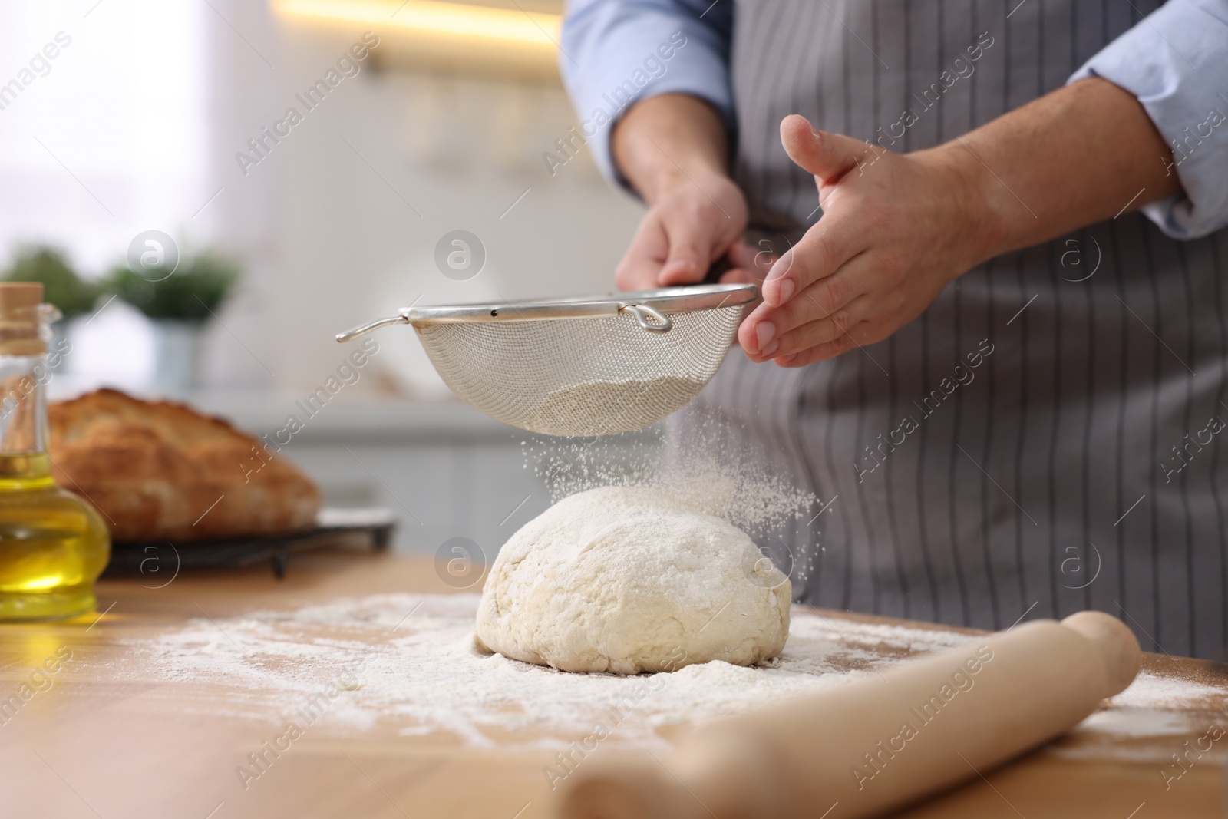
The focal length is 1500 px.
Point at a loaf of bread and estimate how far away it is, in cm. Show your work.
Location: (175, 470)
Edges: (52, 436), (315, 512)
Size in the image = √((315 − 52)² + (512 − 436)²) = 274 px
True size ≈ 18.4 cm
Distance from the camera = focal length × true size / size in the image = 1500 × 18.4 / 274 = 100.7 cm
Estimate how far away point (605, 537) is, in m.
0.75
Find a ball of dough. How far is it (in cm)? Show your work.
Location: (632, 587)
Edges: (486, 585), (789, 592)
Size in the image = √((789 − 486)² + (592 − 585)²) = 303 px
True size ≈ 15.0 cm
Distance from the camera = focal length × true size / size in the image = 1500 × 15.0 / 303 = 74.3 cm
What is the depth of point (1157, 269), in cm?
92.2
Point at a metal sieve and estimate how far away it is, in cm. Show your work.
Location: (580, 355)
Edges: (341, 340), (731, 340)
Size in the image = 731 − 341 = 390 px
True size ≈ 21.1 cm
Distance from the camera = focal length × true size / size in the image = 1500 × 21.1 / 390 = 81.2 cm
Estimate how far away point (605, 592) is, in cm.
73.1
